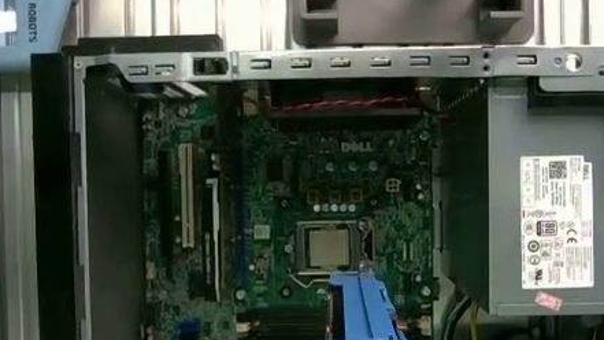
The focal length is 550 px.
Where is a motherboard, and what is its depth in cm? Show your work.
Location: (260, 203)
Opposite edges: (147, 243), (434, 243)
Span in the image = 434 − 147 = 287 px
True span ≈ 24.3 cm
Depth = focal length × true span ÷ span in the image = 550 × 24.3 ÷ 287 = 46.6 cm
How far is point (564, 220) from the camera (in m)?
0.316
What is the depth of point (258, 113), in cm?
43.5
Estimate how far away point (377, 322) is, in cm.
17.6
